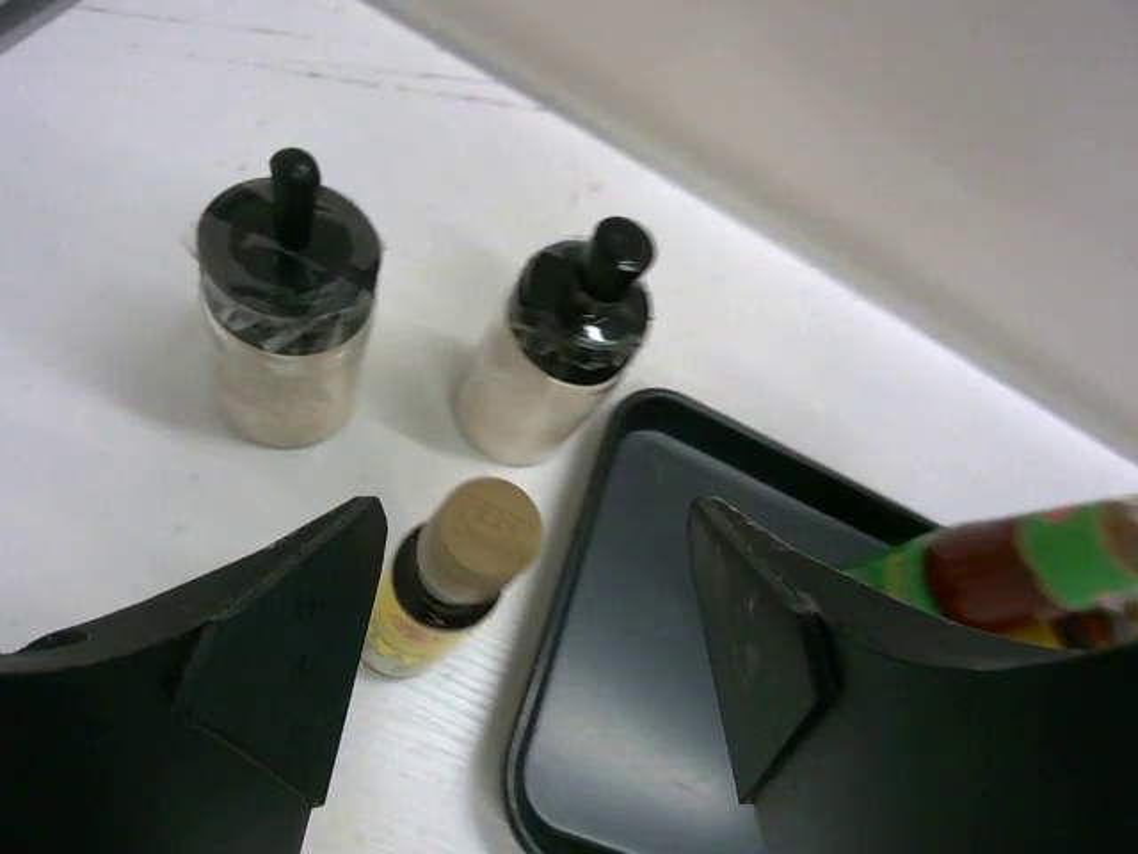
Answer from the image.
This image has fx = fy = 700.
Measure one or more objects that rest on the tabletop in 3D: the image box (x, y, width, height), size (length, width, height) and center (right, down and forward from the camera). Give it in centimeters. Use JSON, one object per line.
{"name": "small bottle with cork", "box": [196, 149, 186, 299], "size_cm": [5.8, 5.3, 14.6], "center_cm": [-10.9, -4.1, 26.6]}

